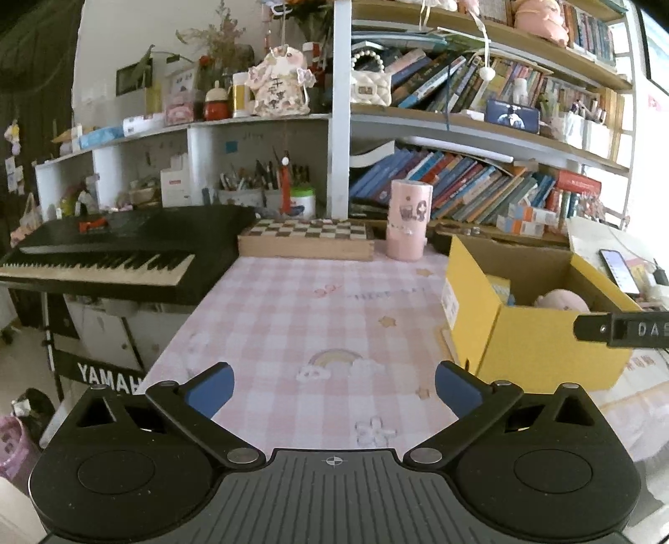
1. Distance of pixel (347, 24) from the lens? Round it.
About 21 inches.
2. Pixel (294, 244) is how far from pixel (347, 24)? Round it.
About 21 inches.
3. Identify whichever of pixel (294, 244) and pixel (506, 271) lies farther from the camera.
Pixel (294, 244).
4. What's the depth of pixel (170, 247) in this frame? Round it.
About 24 inches.
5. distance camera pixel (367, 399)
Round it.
About 12 inches.
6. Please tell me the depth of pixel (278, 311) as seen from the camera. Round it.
About 18 inches.
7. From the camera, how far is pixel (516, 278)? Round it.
About 18 inches.
